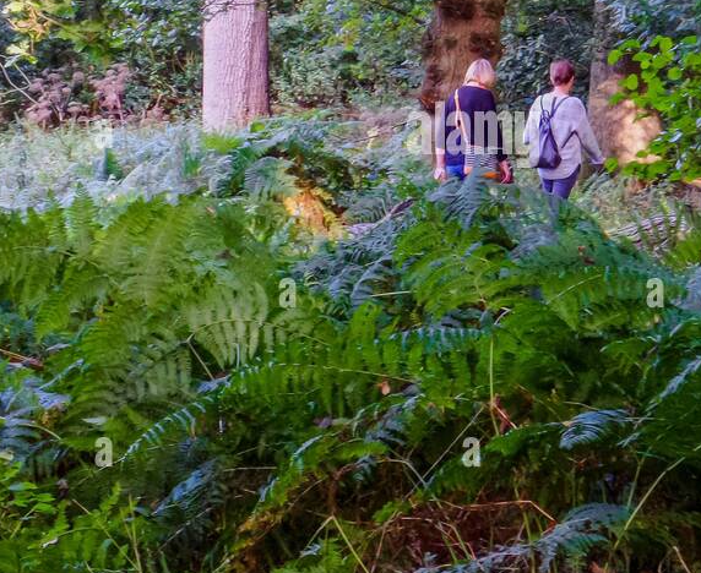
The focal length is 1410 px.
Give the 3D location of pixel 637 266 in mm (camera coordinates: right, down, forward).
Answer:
(916, -63, 4455)

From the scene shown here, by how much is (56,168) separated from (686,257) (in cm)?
1427

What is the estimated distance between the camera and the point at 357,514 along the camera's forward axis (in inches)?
153

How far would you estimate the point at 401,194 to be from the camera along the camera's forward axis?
776 centimetres

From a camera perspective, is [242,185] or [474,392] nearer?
[474,392]

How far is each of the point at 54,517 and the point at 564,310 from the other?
1.52m

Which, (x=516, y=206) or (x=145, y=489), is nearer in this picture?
(x=145, y=489)

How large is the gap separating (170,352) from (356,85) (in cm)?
2517

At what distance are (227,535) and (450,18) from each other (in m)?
8.20

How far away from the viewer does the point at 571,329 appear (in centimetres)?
400

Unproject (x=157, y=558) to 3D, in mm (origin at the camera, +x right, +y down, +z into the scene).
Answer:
(-500, 711, 3816)

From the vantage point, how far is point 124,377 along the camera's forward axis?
430cm

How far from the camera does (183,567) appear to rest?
3.86m

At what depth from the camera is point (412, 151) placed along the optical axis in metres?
15.7

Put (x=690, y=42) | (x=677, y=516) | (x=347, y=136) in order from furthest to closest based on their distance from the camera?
(x=347, y=136) → (x=690, y=42) → (x=677, y=516)

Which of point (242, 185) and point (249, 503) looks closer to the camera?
point (249, 503)

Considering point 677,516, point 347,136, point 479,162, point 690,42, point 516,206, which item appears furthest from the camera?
point 347,136

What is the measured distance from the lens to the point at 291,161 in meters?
12.1

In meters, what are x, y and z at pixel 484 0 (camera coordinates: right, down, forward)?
(1.10, -2.34, 11.40)

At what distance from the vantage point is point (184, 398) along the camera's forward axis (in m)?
4.33

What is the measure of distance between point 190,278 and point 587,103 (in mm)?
17450

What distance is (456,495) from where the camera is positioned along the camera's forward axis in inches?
151

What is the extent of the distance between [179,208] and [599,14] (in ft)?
49.3
